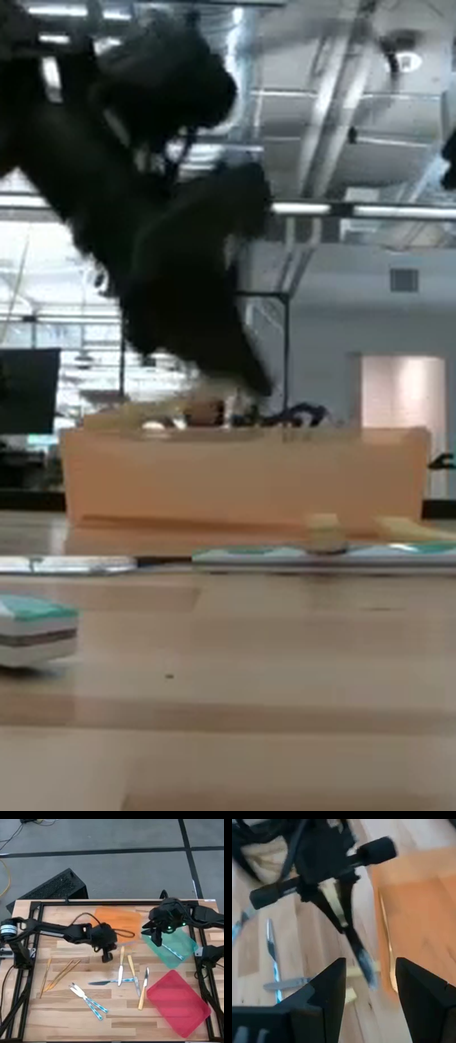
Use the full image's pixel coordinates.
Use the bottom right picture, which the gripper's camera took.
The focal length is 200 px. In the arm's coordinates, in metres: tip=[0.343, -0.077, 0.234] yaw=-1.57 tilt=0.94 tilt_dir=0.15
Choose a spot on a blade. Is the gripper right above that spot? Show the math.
Blade: at (361, 961)
Spot straight below the gripper: (388, 1025)
Error right in the image: about -0.023 m
Error up in the image: about 0.058 m
Image right, in the arm's axes = (cos(yaw), sin(yaw)) = (cos(-1.57), sin(-1.57)) = (0.001, -1.000)
Image up, in the arm's axes = (-sin(yaw), cos(yaw)) = (1.000, 0.001)
Move = error right * image right + error up * image up = -0.023 * (0.001, -1.000) + 0.058 * (1.000, 0.001) = (0.058, 0.023) m
New position = tip + move = (0.343, -0.077) + (0.058, 0.023) = (0.401, -0.054) m
Length of the move = sqrt(0.058^2 + 0.023^2) = 0.062 m
Lined up (within 0.02 m)? 0.062 >= 0.02, so no
